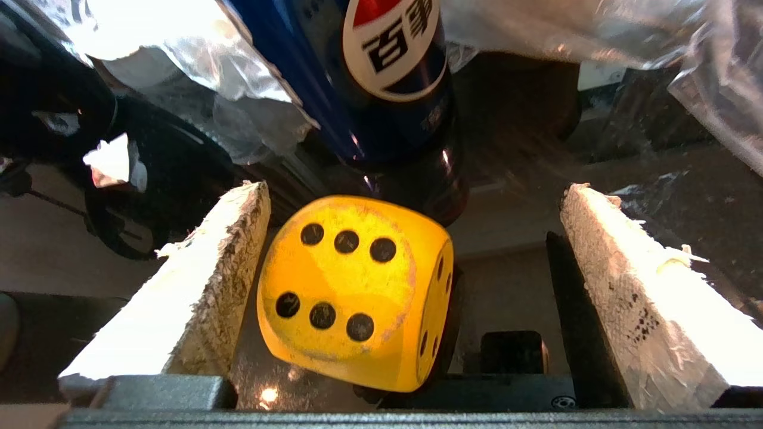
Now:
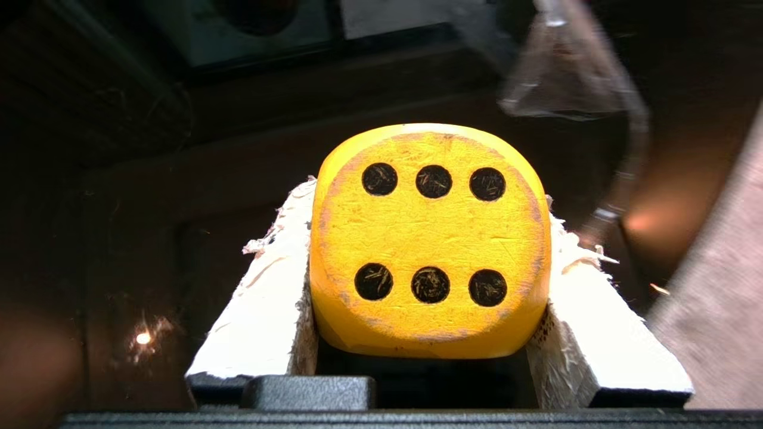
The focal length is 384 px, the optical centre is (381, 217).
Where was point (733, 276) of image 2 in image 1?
out of view
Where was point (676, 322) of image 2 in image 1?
out of view
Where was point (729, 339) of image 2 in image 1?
out of view
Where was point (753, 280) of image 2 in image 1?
out of view
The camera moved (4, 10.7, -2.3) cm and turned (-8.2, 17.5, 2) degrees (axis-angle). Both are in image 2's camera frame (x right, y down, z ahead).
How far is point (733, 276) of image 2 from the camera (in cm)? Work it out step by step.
In image 1: out of view, so can't triangulate
Estimated depth ≈ 57.3 cm
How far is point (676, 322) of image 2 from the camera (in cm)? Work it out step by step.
In image 1: out of view, so can't triangulate
Estimated depth ≈ 55.9 cm
